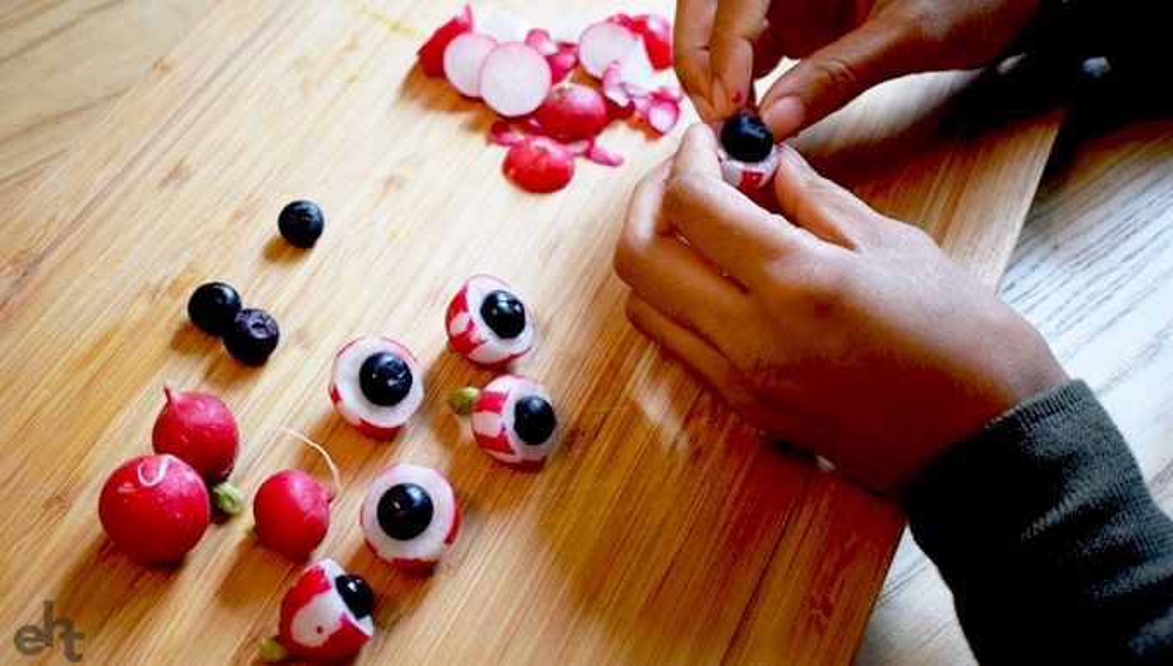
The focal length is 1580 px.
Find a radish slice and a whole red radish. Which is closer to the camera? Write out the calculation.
Radish slice: at (514, 80), depth: about 44.2 cm
Whole red radish: at (294, 509), depth: about 36.4 cm
Compare the depths: 36.4 < 44.2
Answer: whole red radish
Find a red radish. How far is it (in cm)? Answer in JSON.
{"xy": [200, 440], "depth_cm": 37.2}
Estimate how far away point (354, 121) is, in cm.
43.8
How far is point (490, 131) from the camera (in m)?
0.440
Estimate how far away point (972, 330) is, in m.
0.353
